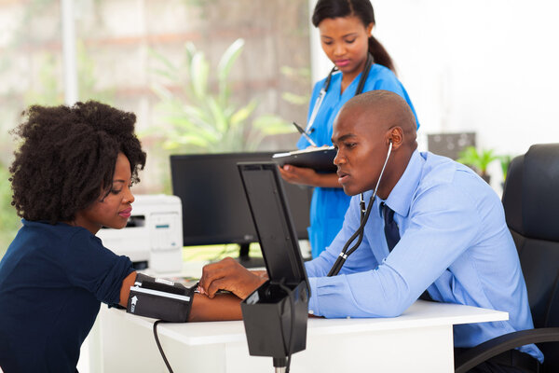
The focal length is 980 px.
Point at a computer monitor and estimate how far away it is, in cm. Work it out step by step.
Position in the image: (224, 199)
Edges: (172, 186), (308, 221)
Size in the image = √((308 - 172)² + (221 - 186)²) = 140 px
Real size ≈ 56.5 cm
Depth = focal length × real size / size in the image = 980 × 56.5 / 140 = 395.5 cm
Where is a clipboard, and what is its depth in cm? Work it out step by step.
Position in the image: (309, 158)
Edges: (272, 157), (333, 159)
Size in the image = √((333 - 272)² + (159 - 157)²) = 61 px
Real size ≈ 20.4 cm
Depth = focal length × real size / size in the image = 980 × 20.4 / 61 = 327.7 cm
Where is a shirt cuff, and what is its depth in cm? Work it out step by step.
Position in the image: (313, 297)
Edges: (312, 277), (314, 314)
Size in the image = √((314 - 312)² + (314 - 277)²) = 37 px
Real size ≈ 9.4 cm
Depth = focal length × real size / size in the image = 980 × 9.4 / 37 = 249.0 cm
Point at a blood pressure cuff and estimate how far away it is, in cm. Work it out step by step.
Position in the image: (160, 299)
Edges: (130, 294), (191, 305)
Size in the image = √((191 - 130)² + (305 - 294)²) = 62 px
Real size ≈ 15.4 cm
Depth = focal length × real size / size in the image = 980 × 15.4 / 62 = 243.4 cm
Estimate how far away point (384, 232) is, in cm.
283.0
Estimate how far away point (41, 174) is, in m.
2.469
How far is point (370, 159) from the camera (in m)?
2.699
